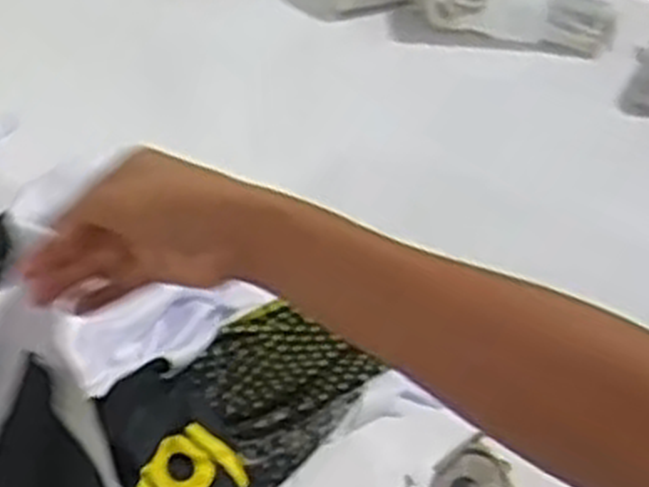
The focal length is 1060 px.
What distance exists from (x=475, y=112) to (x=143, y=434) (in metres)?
0.889

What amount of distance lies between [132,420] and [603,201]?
3.076 ft

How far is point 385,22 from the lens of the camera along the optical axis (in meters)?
1.483

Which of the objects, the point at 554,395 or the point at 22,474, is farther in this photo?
the point at 22,474

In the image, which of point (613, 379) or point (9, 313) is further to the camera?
point (9, 313)

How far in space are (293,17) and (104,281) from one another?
3.304 ft

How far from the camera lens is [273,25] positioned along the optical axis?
1.584m

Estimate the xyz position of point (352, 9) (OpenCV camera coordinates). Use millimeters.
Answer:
(35, -332, 1542)

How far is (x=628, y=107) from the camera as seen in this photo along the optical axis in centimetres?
138.0

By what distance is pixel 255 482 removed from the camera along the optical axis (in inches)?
32.84

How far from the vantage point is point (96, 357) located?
85.0 centimetres

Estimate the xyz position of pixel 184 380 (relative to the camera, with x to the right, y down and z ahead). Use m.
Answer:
(-0.126, 0.123, 0.935)

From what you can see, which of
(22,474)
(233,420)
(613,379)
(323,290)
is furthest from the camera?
(233,420)

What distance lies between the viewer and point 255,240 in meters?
0.545

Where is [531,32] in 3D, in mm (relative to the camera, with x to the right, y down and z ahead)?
(272, -280, 1475)

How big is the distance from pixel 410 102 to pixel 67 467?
106.1 centimetres

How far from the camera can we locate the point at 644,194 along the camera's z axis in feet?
4.904

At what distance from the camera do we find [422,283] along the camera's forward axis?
20.38 inches

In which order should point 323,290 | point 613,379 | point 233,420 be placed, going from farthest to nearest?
1. point 233,420
2. point 323,290
3. point 613,379

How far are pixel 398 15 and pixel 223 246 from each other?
970 millimetres

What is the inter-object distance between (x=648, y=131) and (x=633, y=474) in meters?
1.010

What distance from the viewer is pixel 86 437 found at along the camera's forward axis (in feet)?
2.058
